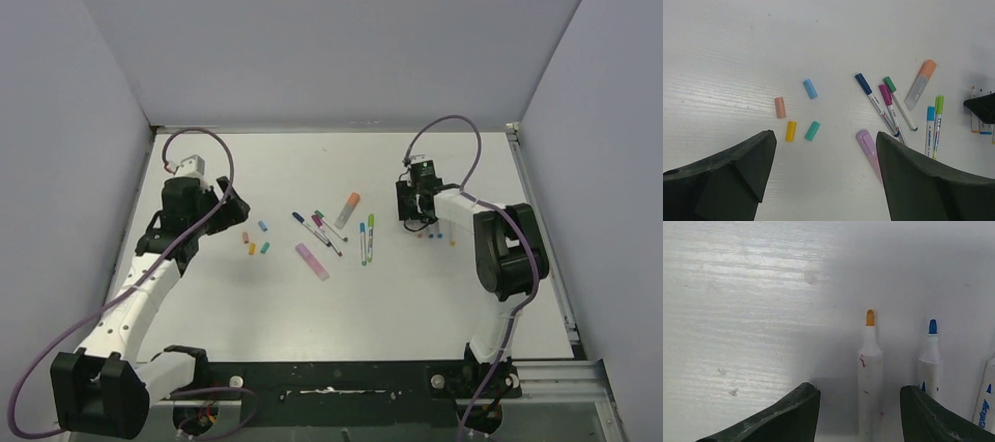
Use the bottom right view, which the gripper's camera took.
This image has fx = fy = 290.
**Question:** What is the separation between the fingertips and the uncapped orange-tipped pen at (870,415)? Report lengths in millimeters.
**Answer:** Measured from the fingertips, the uncapped orange-tipped pen at (870,415) is 16 millimeters away.

